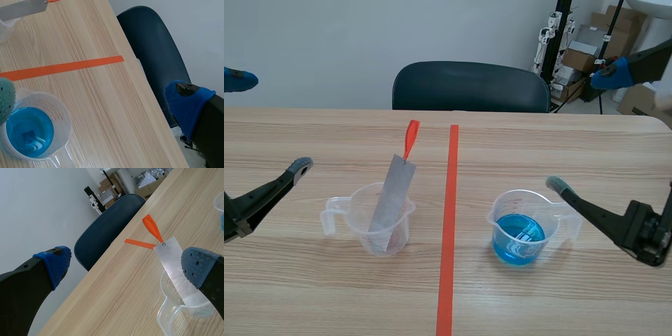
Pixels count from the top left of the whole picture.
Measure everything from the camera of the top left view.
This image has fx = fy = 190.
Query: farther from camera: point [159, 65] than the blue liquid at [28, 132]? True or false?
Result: true
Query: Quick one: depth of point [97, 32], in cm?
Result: about 53.9 cm
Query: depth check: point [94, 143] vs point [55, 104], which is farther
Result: point [94, 143]
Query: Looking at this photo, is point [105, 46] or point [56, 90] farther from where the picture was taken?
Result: point [105, 46]
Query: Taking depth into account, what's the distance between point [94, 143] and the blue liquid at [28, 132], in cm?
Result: about 14.2 cm
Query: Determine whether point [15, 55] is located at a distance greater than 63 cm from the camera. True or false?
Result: false
